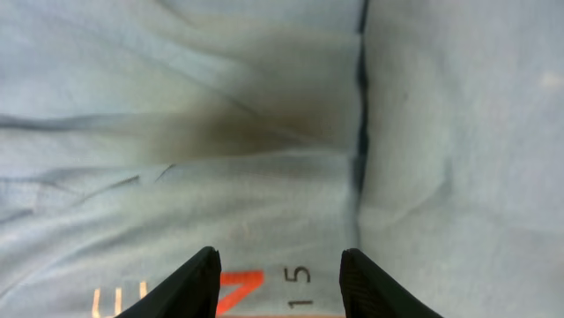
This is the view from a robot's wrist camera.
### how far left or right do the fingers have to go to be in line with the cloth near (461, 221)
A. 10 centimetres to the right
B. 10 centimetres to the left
A

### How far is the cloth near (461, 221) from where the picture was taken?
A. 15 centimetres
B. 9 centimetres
A

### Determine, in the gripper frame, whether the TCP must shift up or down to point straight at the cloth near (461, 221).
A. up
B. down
B

